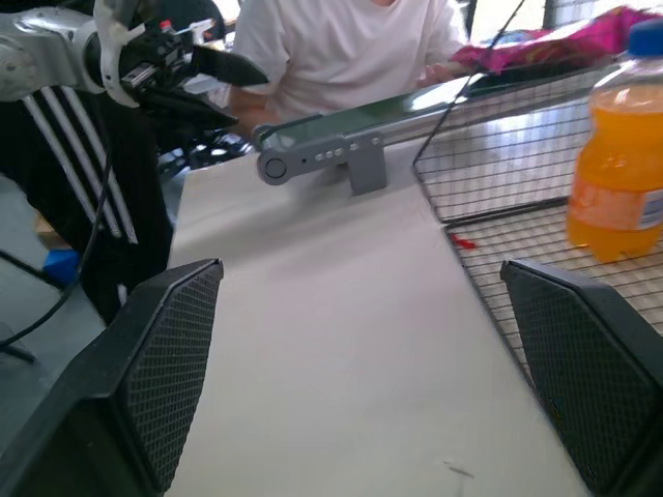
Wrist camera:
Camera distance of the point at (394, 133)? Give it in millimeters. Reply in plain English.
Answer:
Roughly 452 mm from the viewpoint.
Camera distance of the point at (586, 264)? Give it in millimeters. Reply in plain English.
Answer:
Roughly 299 mm from the viewpoint.
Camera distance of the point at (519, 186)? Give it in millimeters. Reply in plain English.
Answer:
Roughly 402 mm from the viewpoint.
